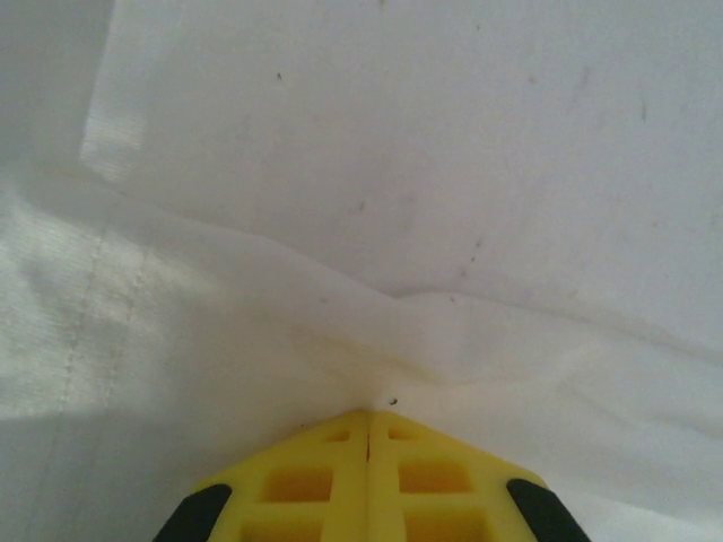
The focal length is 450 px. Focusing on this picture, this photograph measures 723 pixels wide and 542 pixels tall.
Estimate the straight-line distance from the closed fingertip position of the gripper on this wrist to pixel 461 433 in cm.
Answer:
2.1

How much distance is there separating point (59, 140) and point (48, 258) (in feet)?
0.063

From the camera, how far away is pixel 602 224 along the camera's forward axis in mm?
105

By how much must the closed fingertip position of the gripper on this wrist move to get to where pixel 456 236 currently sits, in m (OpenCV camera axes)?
(0.018, -0.042, 0.000)

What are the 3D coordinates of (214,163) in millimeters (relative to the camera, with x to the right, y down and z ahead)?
(-26, -19, 78)

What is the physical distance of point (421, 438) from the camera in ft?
0.255

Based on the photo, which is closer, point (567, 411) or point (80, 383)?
point (80, 383)

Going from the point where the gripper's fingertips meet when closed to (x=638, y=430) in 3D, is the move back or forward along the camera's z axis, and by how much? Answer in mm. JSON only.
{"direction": "forward", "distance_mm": 20}

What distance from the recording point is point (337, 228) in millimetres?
86

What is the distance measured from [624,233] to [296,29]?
0.286ft

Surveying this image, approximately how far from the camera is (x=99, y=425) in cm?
7.6

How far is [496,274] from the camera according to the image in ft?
0.319

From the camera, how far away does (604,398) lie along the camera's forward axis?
110 millimetres

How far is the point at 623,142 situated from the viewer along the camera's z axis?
104 millimetres

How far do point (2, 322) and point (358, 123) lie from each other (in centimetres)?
6.9

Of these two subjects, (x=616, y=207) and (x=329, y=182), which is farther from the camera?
(x=616, y=207)

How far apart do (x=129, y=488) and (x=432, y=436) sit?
0.055 meters

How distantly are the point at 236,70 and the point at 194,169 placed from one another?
0.75 inches

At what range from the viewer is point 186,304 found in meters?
0.079

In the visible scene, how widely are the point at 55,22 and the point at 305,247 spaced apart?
0.053 m

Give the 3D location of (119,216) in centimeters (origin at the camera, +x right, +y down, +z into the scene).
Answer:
(-4.1, -0.9, 7.4)

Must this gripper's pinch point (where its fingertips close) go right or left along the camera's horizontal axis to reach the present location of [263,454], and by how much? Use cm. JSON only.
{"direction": "left", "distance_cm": 1.8}

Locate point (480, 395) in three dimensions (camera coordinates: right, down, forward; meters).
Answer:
(0.026, 0.028, 0.099)

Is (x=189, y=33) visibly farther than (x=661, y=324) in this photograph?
No

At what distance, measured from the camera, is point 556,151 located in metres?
0.099
